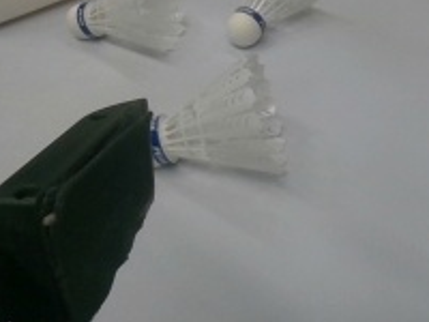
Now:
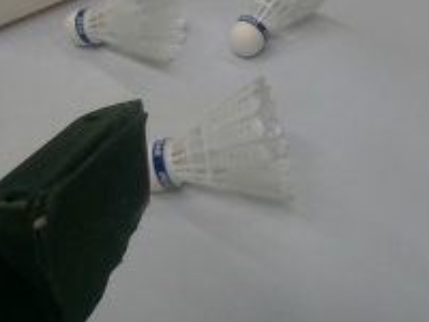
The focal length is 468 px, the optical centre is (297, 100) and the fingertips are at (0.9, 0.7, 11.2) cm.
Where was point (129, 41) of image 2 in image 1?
[129, 33]
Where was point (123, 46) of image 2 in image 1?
[123, 38]
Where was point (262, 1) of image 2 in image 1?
out of view
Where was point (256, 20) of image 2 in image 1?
[252, 10]
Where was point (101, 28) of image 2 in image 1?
[102, 20]
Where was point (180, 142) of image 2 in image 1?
[174, 118]
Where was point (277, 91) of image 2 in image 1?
[272, 74]
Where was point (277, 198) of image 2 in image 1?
[271, 172]
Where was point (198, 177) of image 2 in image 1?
[192, 151]
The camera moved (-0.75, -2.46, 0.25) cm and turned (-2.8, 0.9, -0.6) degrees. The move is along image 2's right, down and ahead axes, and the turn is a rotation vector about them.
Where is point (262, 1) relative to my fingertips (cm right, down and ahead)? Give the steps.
In image 1: out of view, so can't triangulate
Estimated depth ≈ 33.4 cm
Right of the camera = (x - centre x) * depth / focal length = (262 - 297) * 33.4 / 468 = -2.5 cm
Down from the camera = (y - centre y) * depth / focal length = (1 - 100) * 33.4 / 468 = -7.1 cm
Offset = (right, down, depth) - fingertips = (-2.5, -7.1, 33.4) - (0.9, 0.7, 11.2) = (-3.4, -7.8, 22.2) cm
Between the fingers? no
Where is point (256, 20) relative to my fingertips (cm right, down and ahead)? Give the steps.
In image 1: (252, 10)
Lens distortion: small
With the camera's turn undone = (252, 10) rotated by (2.8, -0.9, 0.6) degrees = (245, -15)
Parallax in y = -15 - 20 = -35 px
Pixels from centre = -15 - 100 = -115 px
Depth = (focal length * move down - pixels from centre * move ahead) / parallax = (468 * (-2.46) - (-115) * 0.25) / (-35) = (-1151.28 - (-28.75)) / (-35) = -1122.53 / (-35) = 32.1 cm
Right of the camera = (x - centre x) * depth / focal length = (256 - 297) * 32.1 / 468 = -2.8 cm
Down from the camera = (y - centre y) * depth / focal length = (20 - 100) * 32.1 / 468 = -5.5 cm
Offset = (right, down, depth) - fingertips = (-2.8, -5.5, 32.1) - (0.9, 0.7, 11.2) = (-3.7, -6.2, 20.9) cm
Between the fingers? no
